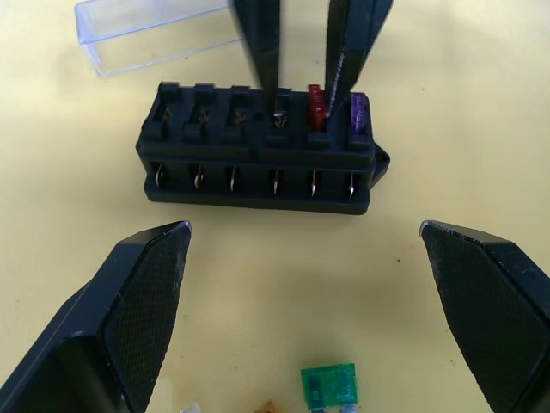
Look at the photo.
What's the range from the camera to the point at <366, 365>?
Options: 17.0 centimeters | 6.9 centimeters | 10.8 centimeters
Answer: 10.8 centimeters
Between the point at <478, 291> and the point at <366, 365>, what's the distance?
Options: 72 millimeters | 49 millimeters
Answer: 49 millimeters
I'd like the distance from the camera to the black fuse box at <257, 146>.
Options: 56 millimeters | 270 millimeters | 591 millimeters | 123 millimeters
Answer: 123 millimeters
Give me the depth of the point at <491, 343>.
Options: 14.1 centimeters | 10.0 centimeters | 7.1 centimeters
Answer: 7.1 centimeters
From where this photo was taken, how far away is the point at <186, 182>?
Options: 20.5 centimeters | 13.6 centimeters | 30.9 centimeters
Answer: 13.6 centimeters
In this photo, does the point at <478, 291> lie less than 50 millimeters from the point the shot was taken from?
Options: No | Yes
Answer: No
